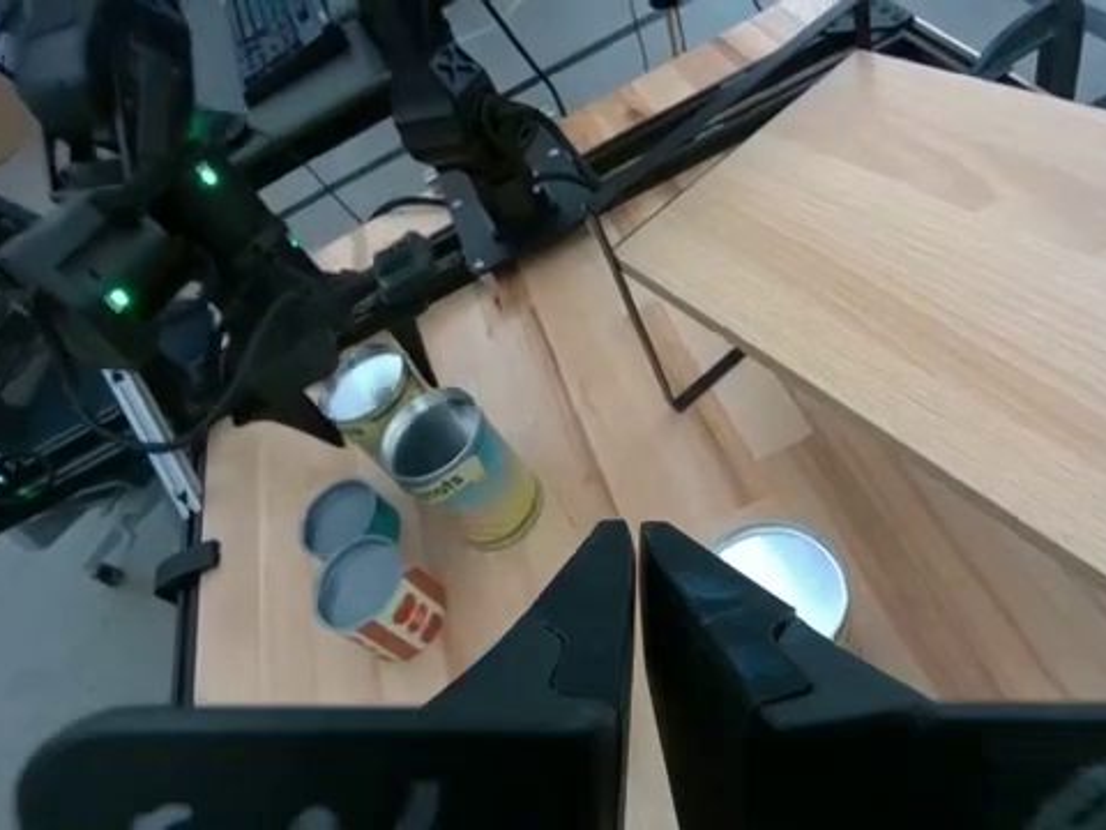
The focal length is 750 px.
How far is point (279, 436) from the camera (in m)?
0.665
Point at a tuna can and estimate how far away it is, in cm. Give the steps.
Pixel: (773, 552)
Edges: (743, 527), (849, 608)
Apparent size = √((849 − 743)² + (608 − 527)²) = 133 px
True size ≈ 5.7 cm
Distance = focal length × true size ÷ apparent size = 750 × 5.7 ÷ 133 = 32.1 cm
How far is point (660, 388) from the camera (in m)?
0.542
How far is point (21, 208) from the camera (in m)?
0.538
